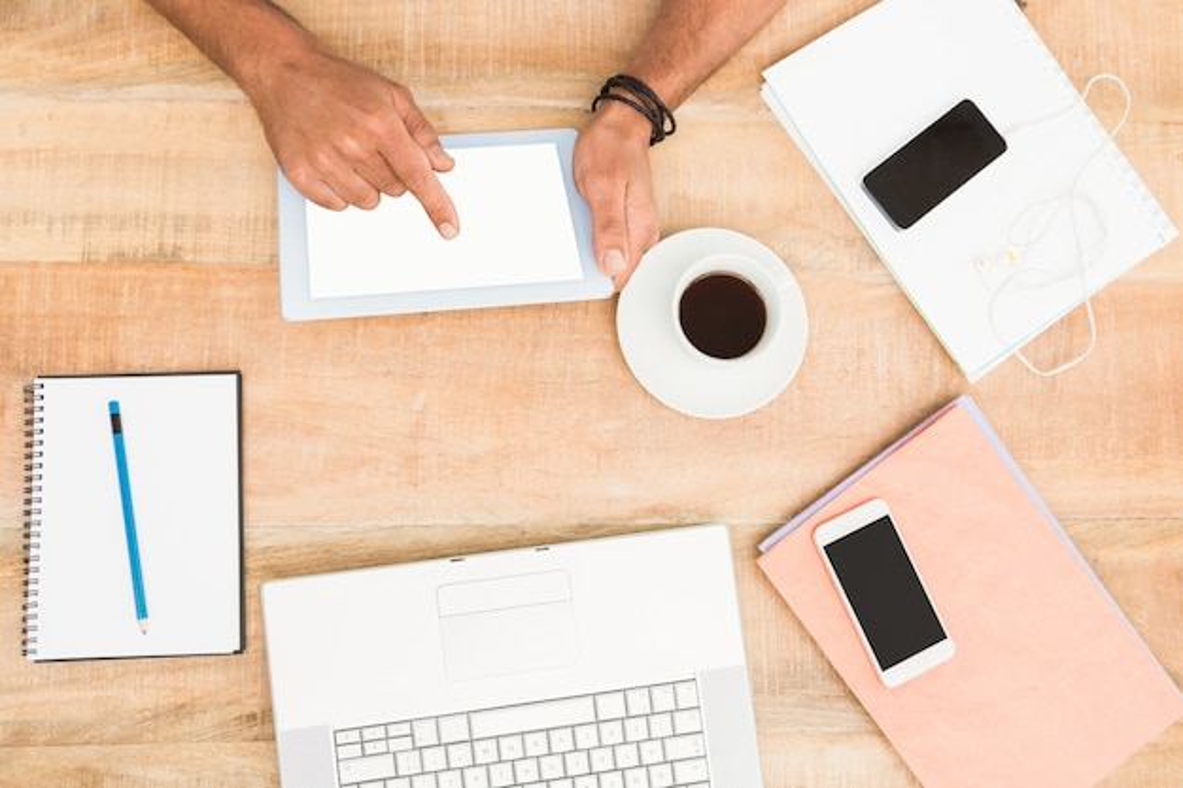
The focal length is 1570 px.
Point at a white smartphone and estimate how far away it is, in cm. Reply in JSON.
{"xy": [883, 592], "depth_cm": 113.1}
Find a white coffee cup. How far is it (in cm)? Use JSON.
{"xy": [728, 308], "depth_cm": 110.5}
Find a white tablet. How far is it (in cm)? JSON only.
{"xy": [460, 269], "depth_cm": 111.5}
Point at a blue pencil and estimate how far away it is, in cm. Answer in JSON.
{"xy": [129, 516], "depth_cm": 110.7}
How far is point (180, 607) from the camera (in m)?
1.115
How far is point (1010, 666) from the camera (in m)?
1.136
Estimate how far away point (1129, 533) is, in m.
1.158
